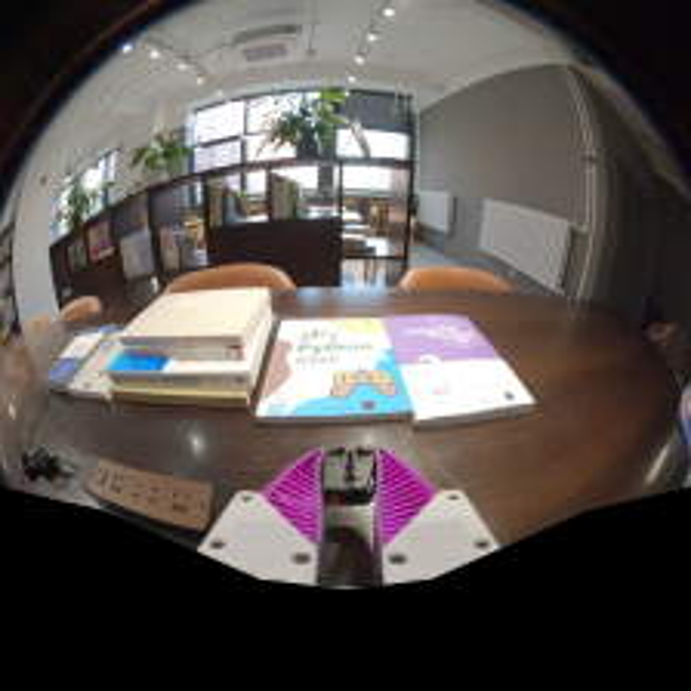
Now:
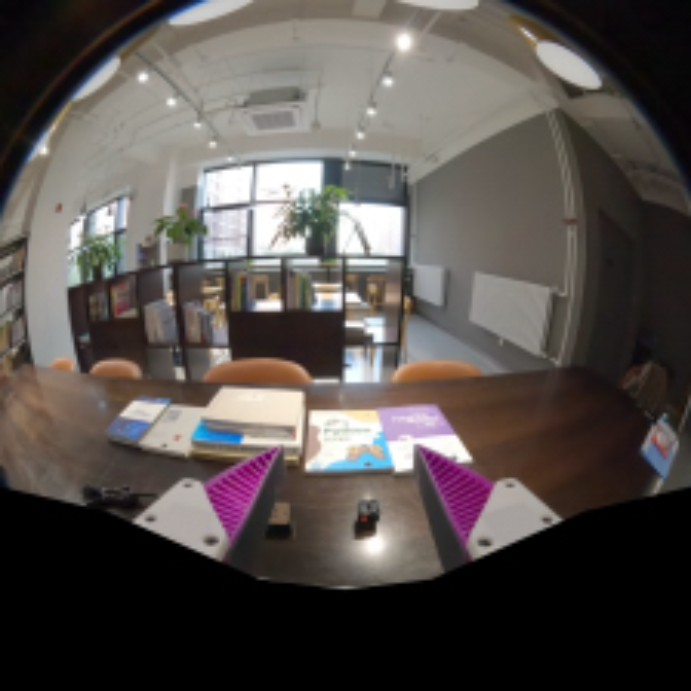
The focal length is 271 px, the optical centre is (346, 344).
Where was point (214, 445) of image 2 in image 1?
[131, 378]
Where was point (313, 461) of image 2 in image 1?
[272, 398]
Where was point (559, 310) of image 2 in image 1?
[578, 245]
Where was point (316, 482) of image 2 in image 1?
[274, 438]
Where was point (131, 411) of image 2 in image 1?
[71, 349]
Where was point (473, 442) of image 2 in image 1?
[527, 373]
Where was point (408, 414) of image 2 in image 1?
[429, 327]
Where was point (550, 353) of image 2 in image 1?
[568, 290]
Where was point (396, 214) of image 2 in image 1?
[399, 141]
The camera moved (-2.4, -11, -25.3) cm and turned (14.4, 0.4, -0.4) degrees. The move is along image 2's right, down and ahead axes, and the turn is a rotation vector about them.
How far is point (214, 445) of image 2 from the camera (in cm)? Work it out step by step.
In image 1: (131, 378)
Lens distortion: too large to triangulate
Depth ≈ 54.2 cm
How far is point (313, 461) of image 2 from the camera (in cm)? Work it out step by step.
In image 1: (272, 398)
Lens distortion: too large to triangulate
Depth ≈ 56.2 cm
